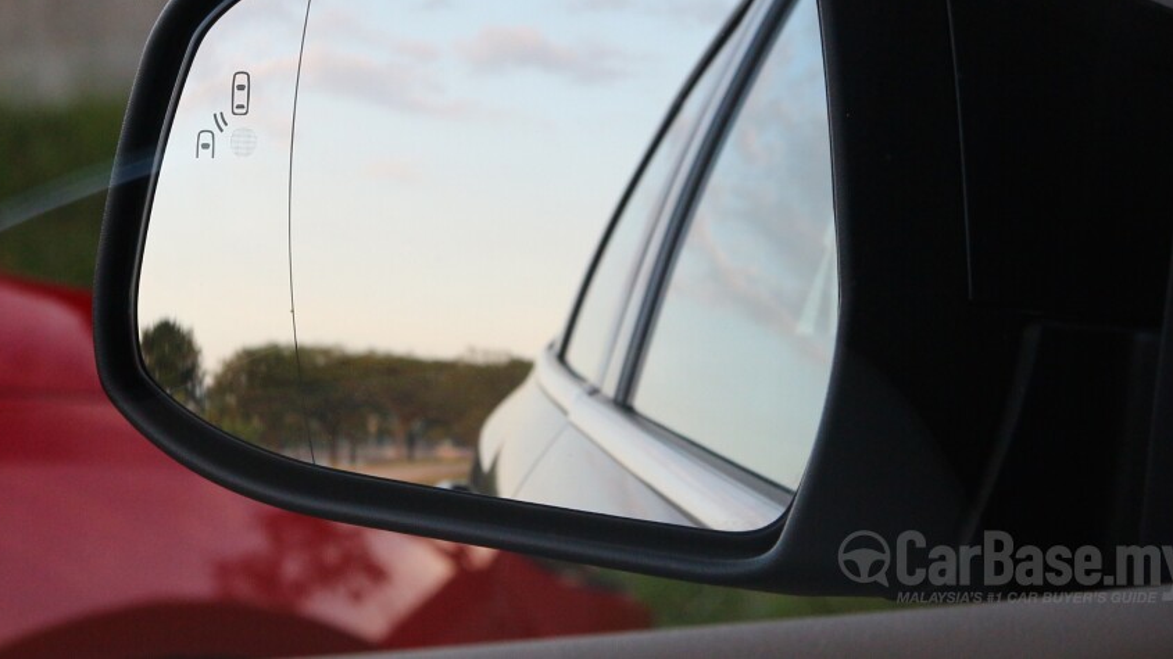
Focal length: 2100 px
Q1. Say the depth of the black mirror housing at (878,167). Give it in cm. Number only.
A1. 41.5

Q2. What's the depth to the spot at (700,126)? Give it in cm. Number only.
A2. 66.9

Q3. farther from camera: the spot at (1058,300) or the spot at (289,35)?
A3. spot at (289,35)

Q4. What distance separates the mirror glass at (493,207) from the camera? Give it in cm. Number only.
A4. 59.8

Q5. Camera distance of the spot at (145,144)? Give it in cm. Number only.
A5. 54.2

